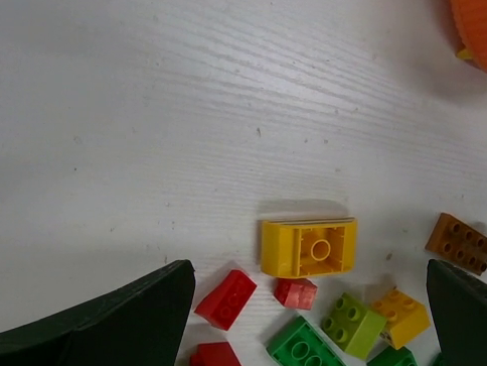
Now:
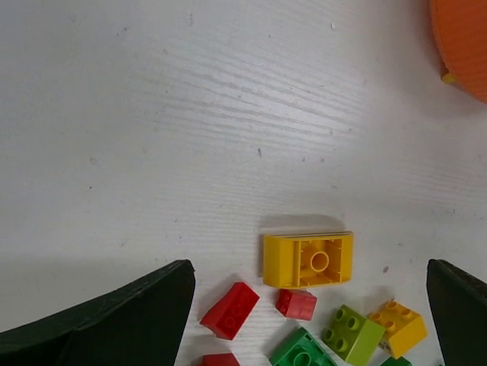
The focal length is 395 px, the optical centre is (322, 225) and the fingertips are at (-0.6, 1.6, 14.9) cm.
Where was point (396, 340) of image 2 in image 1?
[398, 330]
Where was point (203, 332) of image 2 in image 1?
[198, 320]
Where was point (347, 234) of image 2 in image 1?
[350, 221]
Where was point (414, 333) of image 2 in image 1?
[415, 323]
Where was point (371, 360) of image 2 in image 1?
[371, 349]
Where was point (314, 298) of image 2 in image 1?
[314, 288]
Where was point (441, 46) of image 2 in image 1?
[458, 18]
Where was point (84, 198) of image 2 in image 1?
[68, 180]
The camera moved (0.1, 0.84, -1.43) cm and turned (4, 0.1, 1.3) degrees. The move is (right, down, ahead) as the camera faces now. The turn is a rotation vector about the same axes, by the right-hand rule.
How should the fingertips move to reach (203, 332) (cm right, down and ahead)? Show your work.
In image 1: (198, 320)
Lens distortion: small
Without the rotation = (198, 320) rotated by (-4, -0.1, -1.3) degrees = (197, 353)
Shift in y = 353 - 332 = 21 px
Pixels from centre = 353 - 225 = 128 px
Depth = (focal length × move down - pixels from centre × move ahead) / shift = (395 × 0.84 - 128 × (-1.43)) / 21 = (331.8 - (-183.04)) / 21 = 514.84 / 21 = 24.5 cm
Right of the camera = (x - centre x) × depth / focal length = (203 - 322) × 24.5 / 395 = -7.4 cm
Down from the camera = (y - centre y) × depth / focal length = (332 - 225) × 24.5 / 395 = 6.6 cm
Offset = (right, down, depth) - fingertips = (-7.4, 6.6, 24.5) - (-0.6, 1.6, 14.9) = (-6.8, 5.0, 9.6) cm
Between the fingers? no
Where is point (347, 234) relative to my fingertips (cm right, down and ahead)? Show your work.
In image 1: (350, 221)
Lens distortion: small
Without the rotation = (350, 221) rotated by (-4, -0.1, -1.3) degrees = (350, 248)
Shift in y = 248 - 234 = 14 px
Pixels from centre = 248 - 225 = 23 px
Depth = (focal length × move down - pixels from centre × move ahead) / shift = (395 × 0.84 - 23 × (-1.43)) / 14 = (331.8 - (-32.89)) / 14 = 364.69 / 14 = 26.0 cm
Right of the camera = (x - centre x) × depth / focal length = (347 - 322) × 26.0 / 395 = 1.6 cm
Down from the camera = (y - centre y) × depth / focal length = (234 - 225) × 26.0 / 395 = 0.6 cm
Offset = (right, down, depth) - fingertips = (1.6, 0.6, 26.0) - (-0.6, 1.6, 14.9) = (2.2, -1.0, 11.1) cm
Between the fingers? no
